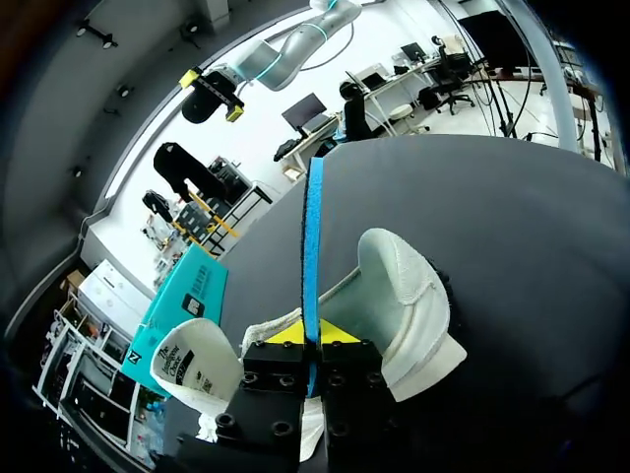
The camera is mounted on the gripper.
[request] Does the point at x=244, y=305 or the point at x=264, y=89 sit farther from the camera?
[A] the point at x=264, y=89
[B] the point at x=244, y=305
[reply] A
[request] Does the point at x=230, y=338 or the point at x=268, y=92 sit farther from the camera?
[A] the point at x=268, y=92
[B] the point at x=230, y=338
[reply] A
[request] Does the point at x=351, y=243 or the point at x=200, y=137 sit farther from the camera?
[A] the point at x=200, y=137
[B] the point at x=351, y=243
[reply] A
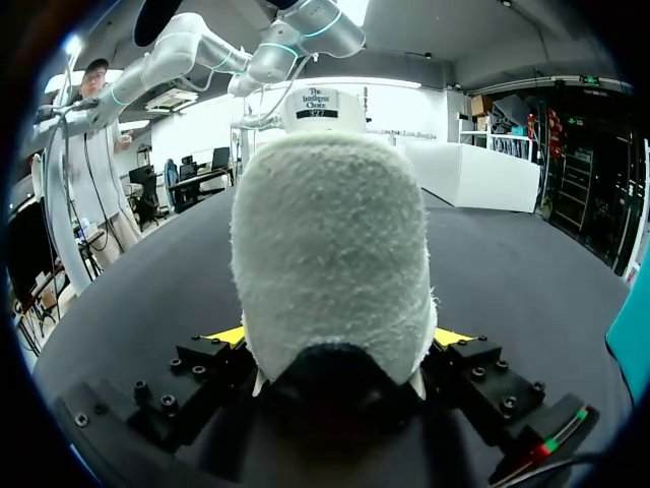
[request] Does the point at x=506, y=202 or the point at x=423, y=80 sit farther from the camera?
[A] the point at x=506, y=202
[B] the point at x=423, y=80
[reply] B
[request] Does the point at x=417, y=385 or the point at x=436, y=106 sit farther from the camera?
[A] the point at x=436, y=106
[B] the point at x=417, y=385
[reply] A
